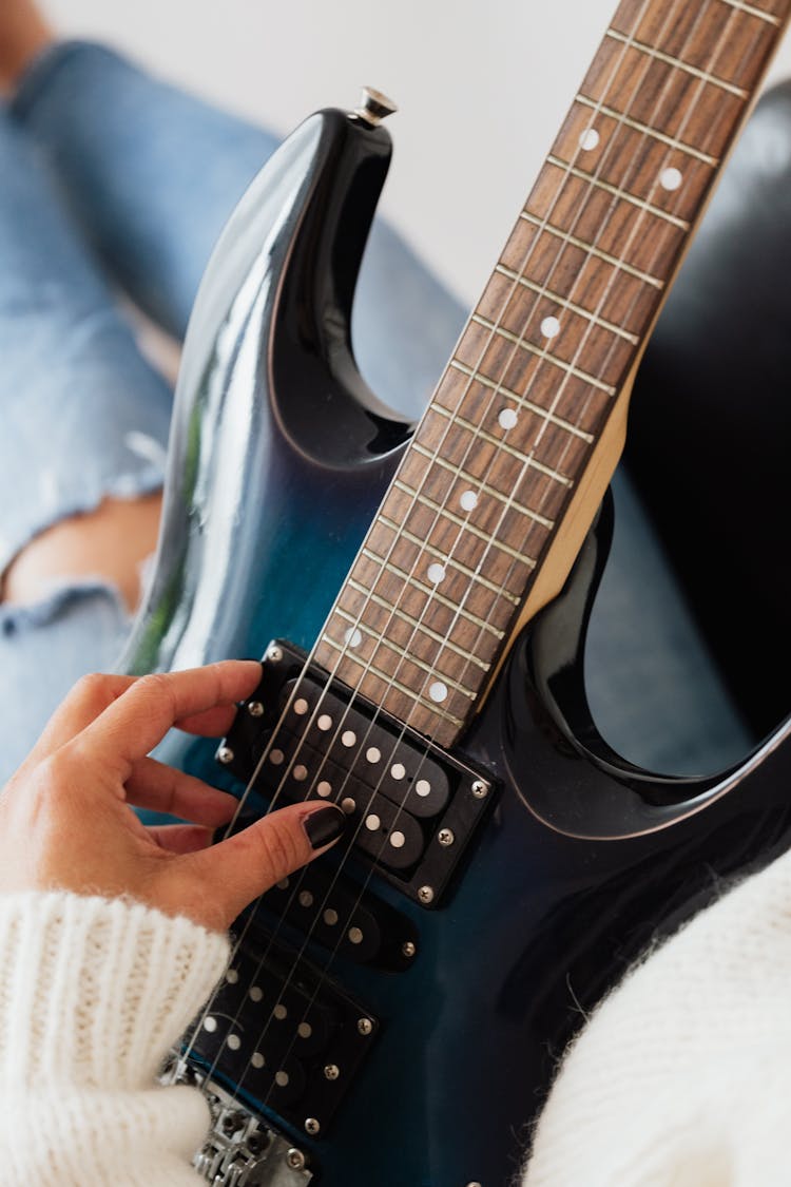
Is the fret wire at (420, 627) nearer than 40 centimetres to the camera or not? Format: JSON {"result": false}
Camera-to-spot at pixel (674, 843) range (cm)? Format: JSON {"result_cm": 53.2}
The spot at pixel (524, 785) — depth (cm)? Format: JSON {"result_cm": 55.2}
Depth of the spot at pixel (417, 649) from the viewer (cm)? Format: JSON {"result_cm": 56.9}
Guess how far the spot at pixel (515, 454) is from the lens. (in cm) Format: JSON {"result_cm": 54.6}
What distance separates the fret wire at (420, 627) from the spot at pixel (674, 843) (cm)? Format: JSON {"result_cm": 11.1}
